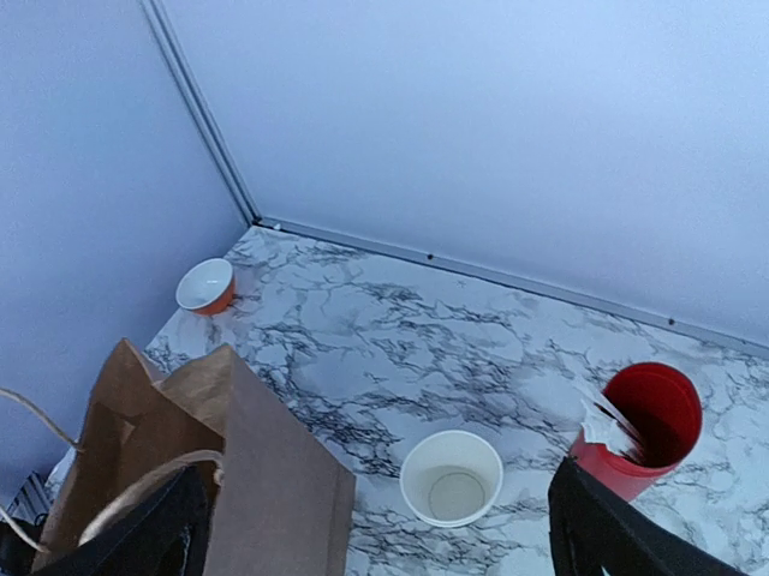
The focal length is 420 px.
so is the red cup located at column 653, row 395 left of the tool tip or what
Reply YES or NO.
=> NO.
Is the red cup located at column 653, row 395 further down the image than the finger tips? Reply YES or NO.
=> NO.
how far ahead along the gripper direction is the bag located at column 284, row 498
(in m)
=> 0.106 m.
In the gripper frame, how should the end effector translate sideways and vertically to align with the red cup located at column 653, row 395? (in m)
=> 0.280 m right; 0.162 m down.
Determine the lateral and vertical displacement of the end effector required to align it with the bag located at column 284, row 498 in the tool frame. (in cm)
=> 6.4 cm left; 16.0 cm down.
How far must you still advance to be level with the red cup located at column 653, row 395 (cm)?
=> 19.6 cm.
